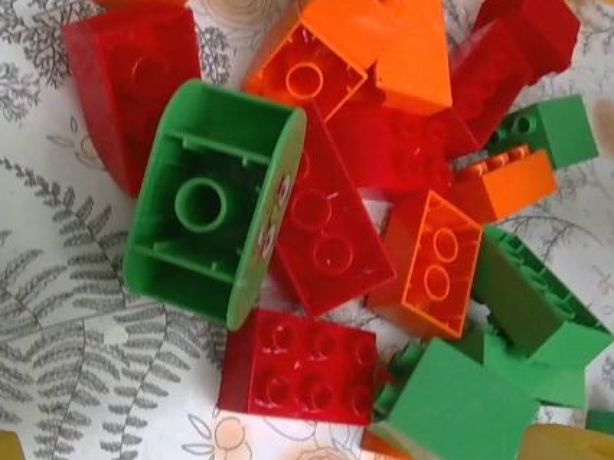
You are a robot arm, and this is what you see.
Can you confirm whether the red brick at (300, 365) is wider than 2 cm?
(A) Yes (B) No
(A)
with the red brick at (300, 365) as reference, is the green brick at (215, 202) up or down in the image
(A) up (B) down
(A)
